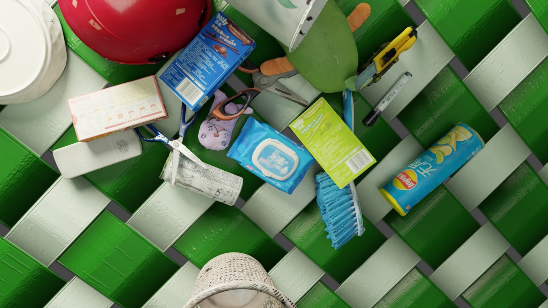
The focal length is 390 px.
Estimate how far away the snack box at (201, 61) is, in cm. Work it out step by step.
Edge pixels: (238, 26), (176, 95)
Actual size across the line of sight ≈ 15.9 cm
Apparent size = √((238 - 176)² + (95 - 26)²) = 93 px
Depth = focal length · actual size / apparent size = 390 · 15.9 / 93 = 66.7 cm
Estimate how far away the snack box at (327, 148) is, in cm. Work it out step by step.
Edge pixels: (305, 110), (360, 175)
Actual size across the line of sight ≈ 15.8 cm
Apparent size = √((360 - 305)² + (175 - 110)²) = 85 px
Depth = focal length · actual size / apparent size = 390 · 15.8 / 85 = 72.5 cm
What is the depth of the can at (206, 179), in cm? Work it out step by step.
Edge pixels: (164, 164), (239, 193)
Actual size across the line of sight ≈ 15.0 cm
Apparent size = √((239 - 164)² + (193 - 164)²) = 80 px
Depth = focal length · actual size / apparent size = 390 · 15.0 / 80 = 73.1 cm
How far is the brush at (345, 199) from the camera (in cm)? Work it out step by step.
Edge pixels: (346, 89), (359, 236)
Actual size across the line of sight ≈ 29.2 cm
Apparent size = √((359 - 346)² + (236 - 89)²) = 148 px
Depth = focal length · actual size / apparent size = 390 · 29.2 / 148 = 76.9 cm
